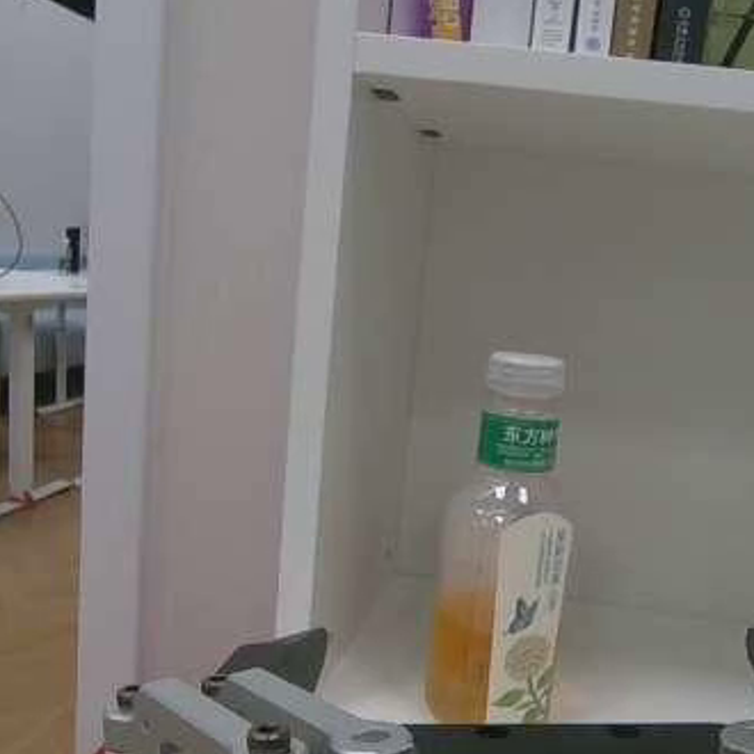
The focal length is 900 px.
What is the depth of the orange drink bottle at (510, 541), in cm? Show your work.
Physical size ~ 6.8 cm
Edges: (442, 533), (571, 549)
Size in pixels = sqrt((571 - 442)**2 + (549 - 533)**2) = 130 px
Depth = focal length * physical size / size in pixels = 900 * 6.8 / 130 = 47.1 cm
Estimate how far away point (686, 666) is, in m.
0.601
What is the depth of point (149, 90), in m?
0.662
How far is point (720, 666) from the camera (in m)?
0.607
